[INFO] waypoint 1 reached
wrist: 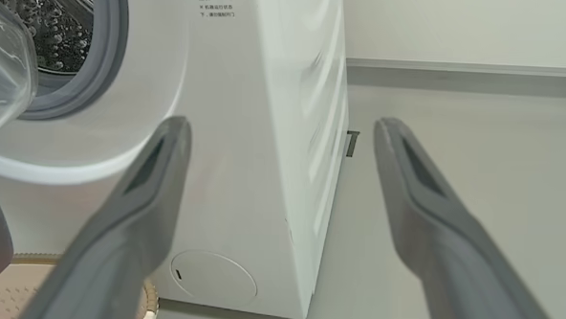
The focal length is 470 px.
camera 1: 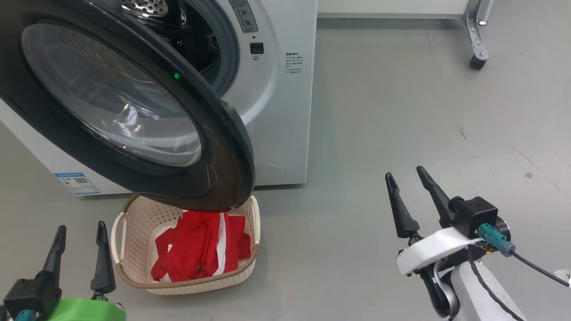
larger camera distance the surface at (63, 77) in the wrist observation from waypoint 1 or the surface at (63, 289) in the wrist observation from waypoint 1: surface at (63, 77) in the wrist observation from waypoint 1
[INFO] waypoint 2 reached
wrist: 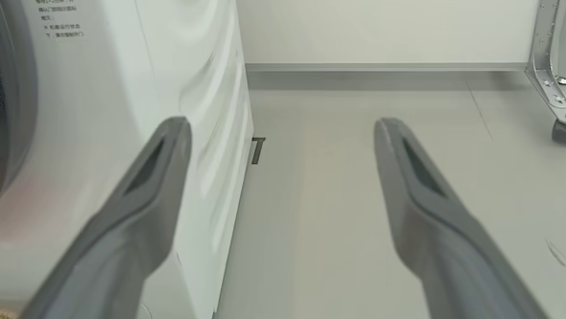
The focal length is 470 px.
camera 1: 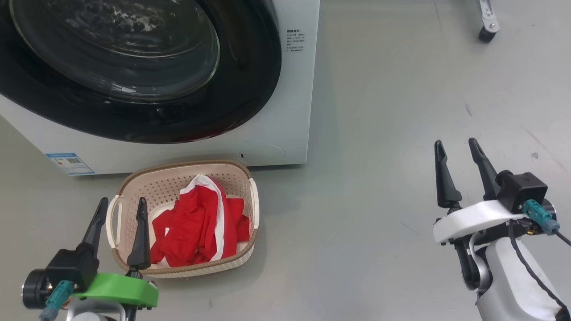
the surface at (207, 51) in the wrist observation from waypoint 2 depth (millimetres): 593
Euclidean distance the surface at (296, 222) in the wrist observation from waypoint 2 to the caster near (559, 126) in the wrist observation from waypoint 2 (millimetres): 502
